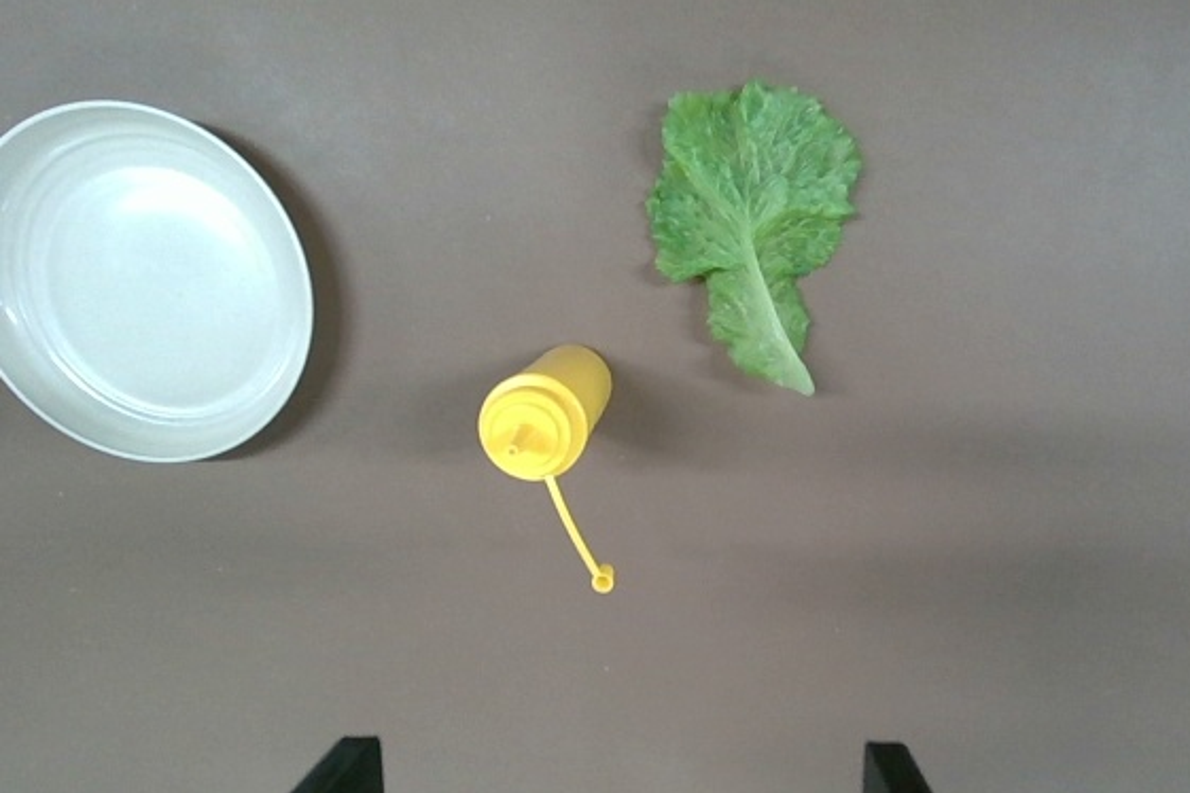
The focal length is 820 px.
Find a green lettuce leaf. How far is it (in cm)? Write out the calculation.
Location: (749, 198)
Endpoints: (719, 341), (775, 88)
Size in the image = √((775 − 719)² + (341 − 88)²) = 259 px
Physical size ≈ 14.0 cm
Depth = focal length × physical size / size in the image = 820 × 14.0 / 259 = 44.3 cm
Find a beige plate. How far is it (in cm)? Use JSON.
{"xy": [147, 276], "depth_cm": 47.4}
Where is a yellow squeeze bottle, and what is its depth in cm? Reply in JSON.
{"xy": [544, 416], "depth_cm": 34.8}
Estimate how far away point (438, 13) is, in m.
0.443
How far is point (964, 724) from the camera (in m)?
0.551
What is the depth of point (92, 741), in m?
0.560
